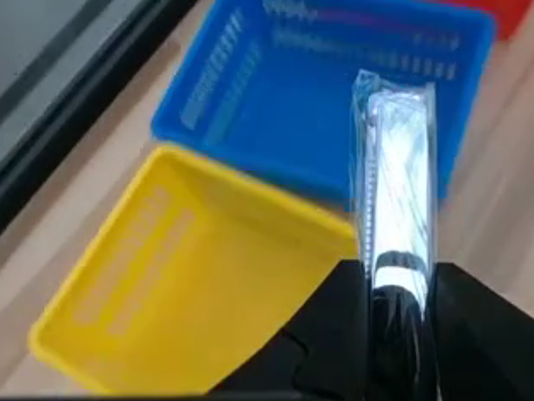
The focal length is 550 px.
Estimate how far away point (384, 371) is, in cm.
8.8
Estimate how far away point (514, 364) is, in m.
0.066
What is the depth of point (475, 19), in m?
0.280
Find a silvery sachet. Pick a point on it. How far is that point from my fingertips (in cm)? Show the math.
Where the fingertips would meet: at (400, 293), depth: about 11.0 cm
Silvery sachet: at (394, 183), depth: about 10.9 cm
Ahead = object depth - fingertip depth = 10.9 - 11.0 = -0.1 cm
Right of the fingertips: about -0.1 cm
Down from the fingertips: about -2.2 cm
Straight-line distance = sqrt(ahead^2 + right^2 + down^2) = sqrt((-0.1)^2 + (-0.1)^2 + (-2.2)^2) = 2.2 cm
